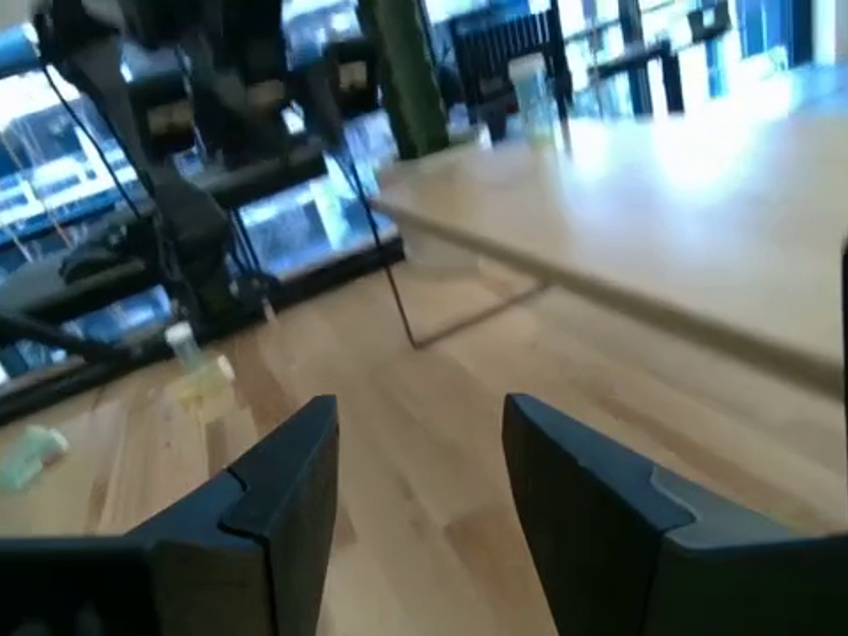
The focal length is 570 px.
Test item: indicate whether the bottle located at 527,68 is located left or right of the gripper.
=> Right, as far as I can tell.
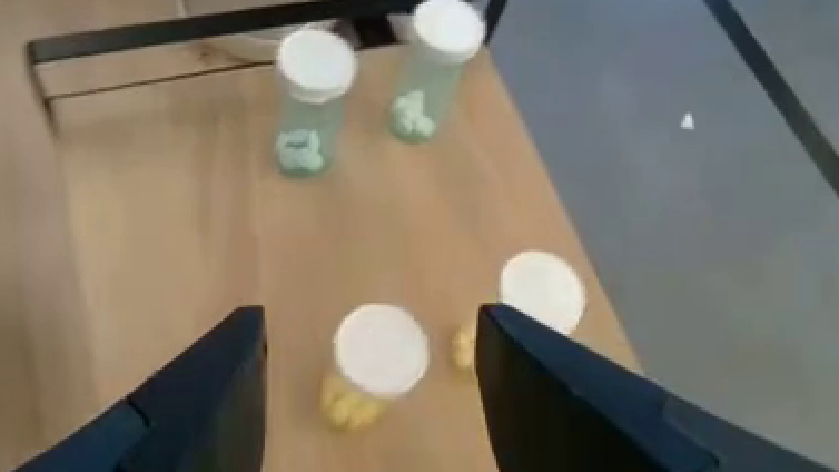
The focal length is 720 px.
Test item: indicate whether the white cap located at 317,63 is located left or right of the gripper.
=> Left, as far as I can tell.
